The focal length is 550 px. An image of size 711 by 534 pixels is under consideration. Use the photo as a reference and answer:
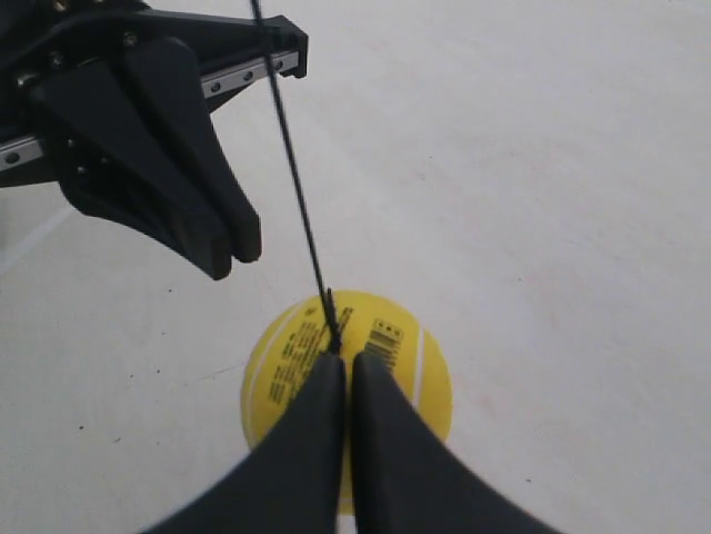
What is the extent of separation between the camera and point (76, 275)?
0.349 metres

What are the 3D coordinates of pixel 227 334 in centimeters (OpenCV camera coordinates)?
(-6.9, 4.9, 29.8)

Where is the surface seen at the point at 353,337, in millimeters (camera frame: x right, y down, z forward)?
(0, 20, 120)

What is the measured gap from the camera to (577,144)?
39.1 cm

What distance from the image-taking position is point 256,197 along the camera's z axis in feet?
1.275

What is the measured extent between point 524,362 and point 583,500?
66 mm

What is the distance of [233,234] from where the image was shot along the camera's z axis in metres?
0.156

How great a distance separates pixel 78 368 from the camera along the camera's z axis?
0.293 m

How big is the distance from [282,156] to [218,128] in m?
0.081

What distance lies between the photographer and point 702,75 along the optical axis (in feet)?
1.444

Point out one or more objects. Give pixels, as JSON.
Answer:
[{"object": "ball", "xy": [428, 379]}]

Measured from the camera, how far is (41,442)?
0.862ft

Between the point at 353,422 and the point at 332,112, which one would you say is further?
the point at 332,112

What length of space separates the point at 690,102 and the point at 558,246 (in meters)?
0.195

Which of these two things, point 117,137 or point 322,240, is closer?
point 117,137

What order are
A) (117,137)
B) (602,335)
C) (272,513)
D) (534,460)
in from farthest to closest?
(602,335), (534,460), (117,137), (272,513)

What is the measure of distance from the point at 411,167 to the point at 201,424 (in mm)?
225

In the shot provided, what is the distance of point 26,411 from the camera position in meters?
0.277
